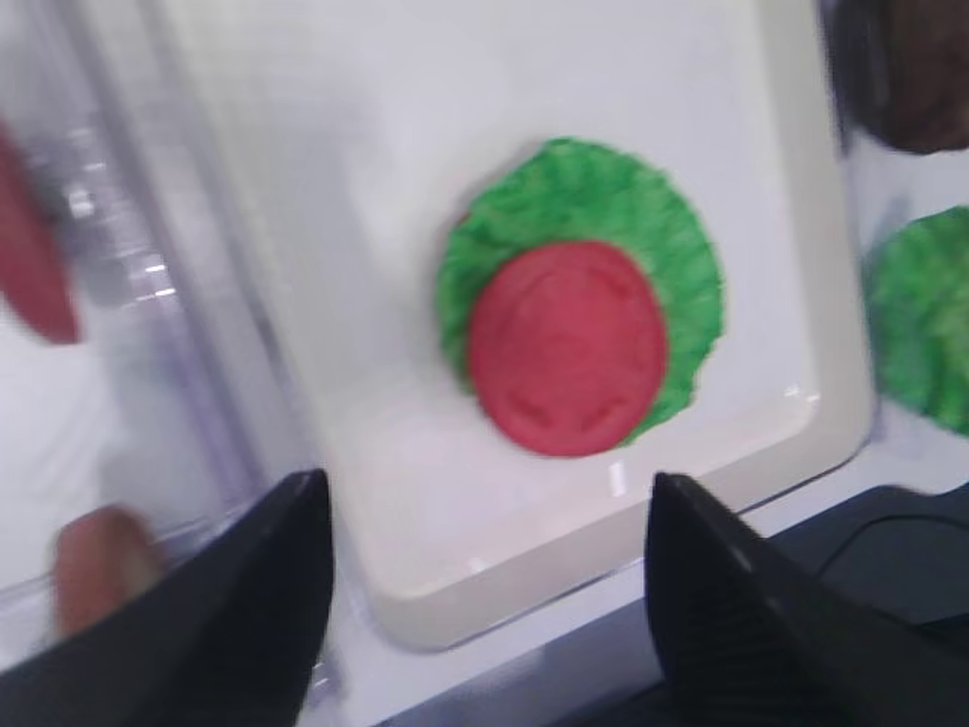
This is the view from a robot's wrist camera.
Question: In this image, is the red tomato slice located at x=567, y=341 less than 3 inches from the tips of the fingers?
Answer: no

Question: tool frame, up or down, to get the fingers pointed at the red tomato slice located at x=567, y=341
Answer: down

